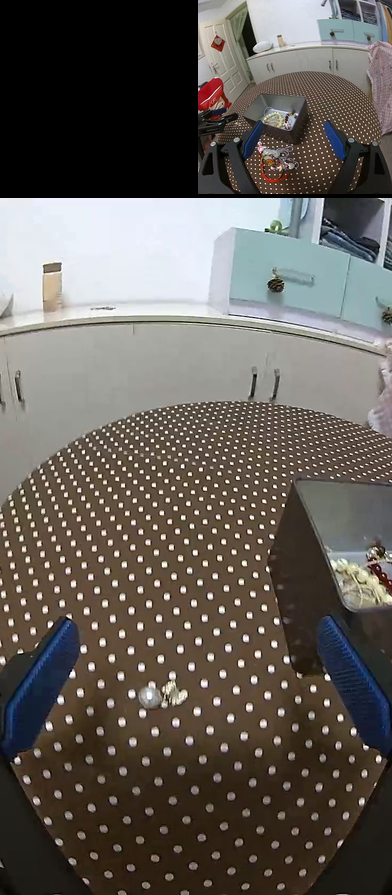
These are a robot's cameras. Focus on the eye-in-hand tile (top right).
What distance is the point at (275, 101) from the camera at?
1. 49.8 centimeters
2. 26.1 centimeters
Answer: 2
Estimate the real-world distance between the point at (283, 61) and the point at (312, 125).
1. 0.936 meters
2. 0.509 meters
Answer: 1
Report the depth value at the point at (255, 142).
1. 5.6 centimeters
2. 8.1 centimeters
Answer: 2
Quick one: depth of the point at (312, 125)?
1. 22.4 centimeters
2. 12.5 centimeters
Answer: 1
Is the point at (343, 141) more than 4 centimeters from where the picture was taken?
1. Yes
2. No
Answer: 1
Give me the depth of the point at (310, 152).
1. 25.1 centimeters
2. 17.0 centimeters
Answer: 2
